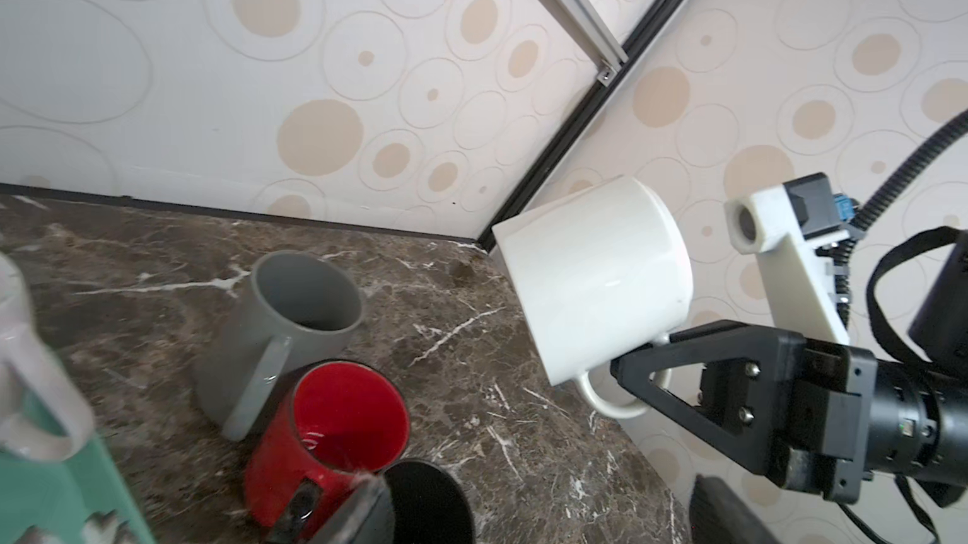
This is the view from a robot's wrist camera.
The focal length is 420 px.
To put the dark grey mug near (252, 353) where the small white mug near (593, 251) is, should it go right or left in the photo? right
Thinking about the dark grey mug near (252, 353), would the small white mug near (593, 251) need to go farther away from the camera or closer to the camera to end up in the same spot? farther
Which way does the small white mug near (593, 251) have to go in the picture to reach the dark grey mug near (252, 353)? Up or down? down
